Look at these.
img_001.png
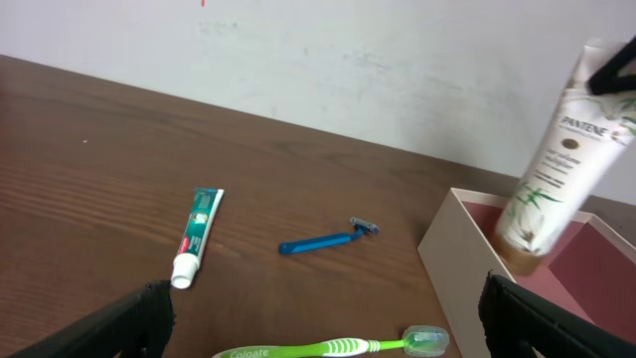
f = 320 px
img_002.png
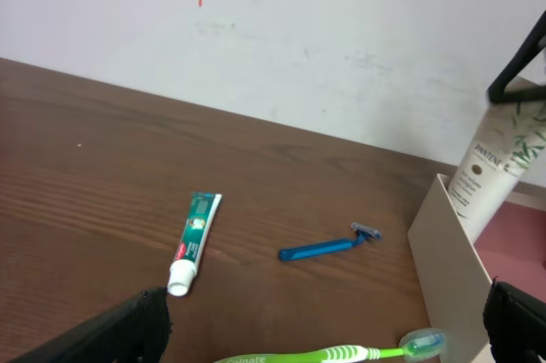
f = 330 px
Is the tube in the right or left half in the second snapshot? right
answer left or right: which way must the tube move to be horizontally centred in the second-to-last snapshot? left
